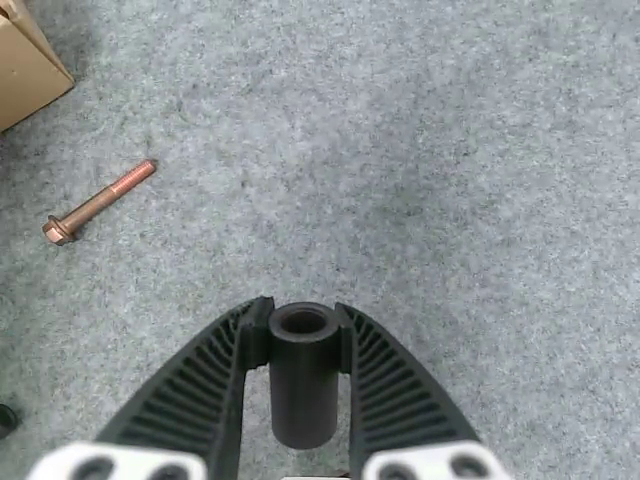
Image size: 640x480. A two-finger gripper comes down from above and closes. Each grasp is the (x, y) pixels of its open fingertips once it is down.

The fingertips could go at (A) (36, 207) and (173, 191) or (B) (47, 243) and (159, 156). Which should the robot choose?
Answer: B

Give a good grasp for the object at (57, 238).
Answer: [[90, 185], [122, 218]]

